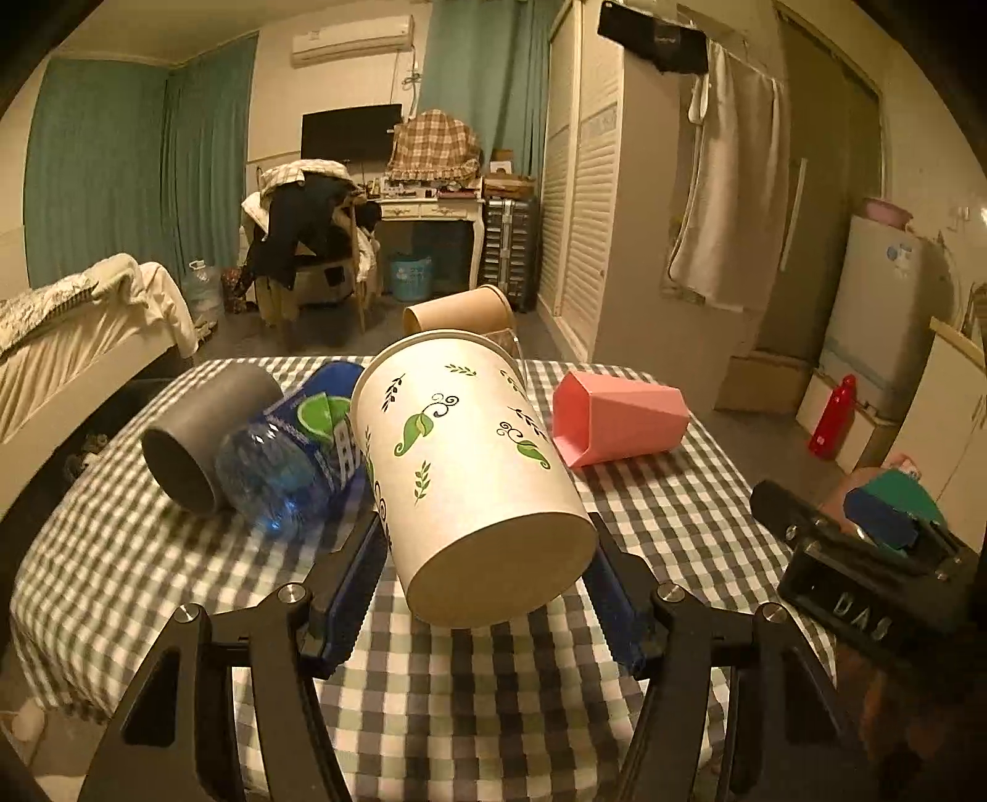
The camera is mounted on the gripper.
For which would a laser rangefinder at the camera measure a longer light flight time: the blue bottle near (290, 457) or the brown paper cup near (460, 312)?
the brown paper cup

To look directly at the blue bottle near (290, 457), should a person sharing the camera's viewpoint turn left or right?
left

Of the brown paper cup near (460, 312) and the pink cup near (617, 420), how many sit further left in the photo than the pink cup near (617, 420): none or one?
one

